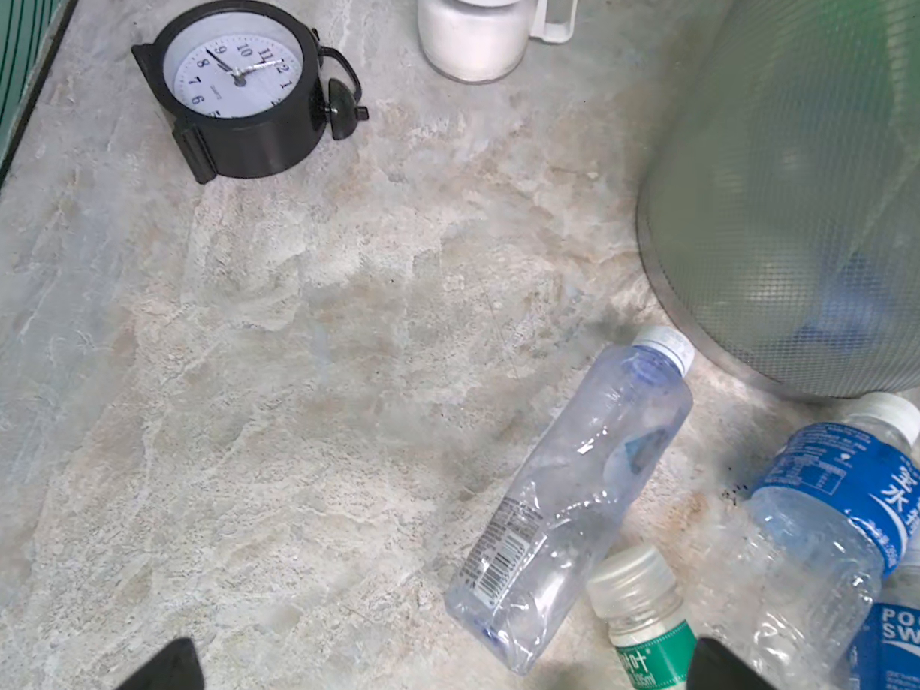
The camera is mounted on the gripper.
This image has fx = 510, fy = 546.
Which way the white jar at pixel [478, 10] moves to reach the black alarm clock, left or right in the image: left.
Direction to move the gripper sideways, away from the green label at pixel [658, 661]: left.
the depth move for the white jar to reach the green label, relative to the camera, is closer
Along the camera's depth axis, the green label relative to the black alarm clock is closer.
The vertical direction in the image that takes the gripper toward the black alarm clock is up.
